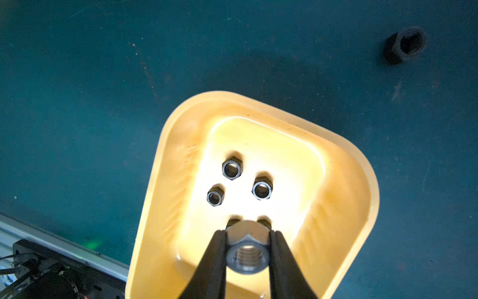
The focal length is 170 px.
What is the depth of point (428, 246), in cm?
17.6
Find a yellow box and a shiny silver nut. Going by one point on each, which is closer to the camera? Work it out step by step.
Yellow box: at (321, 206), depth ≈ 17.6 cm
Shiny silver nut: at (248, 231), depth ≈ 8.1 cm
Comparison: 8.1 < 17.6
Answer: shiny silver nut
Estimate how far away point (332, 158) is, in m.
0.167
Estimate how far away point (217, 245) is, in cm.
7.9
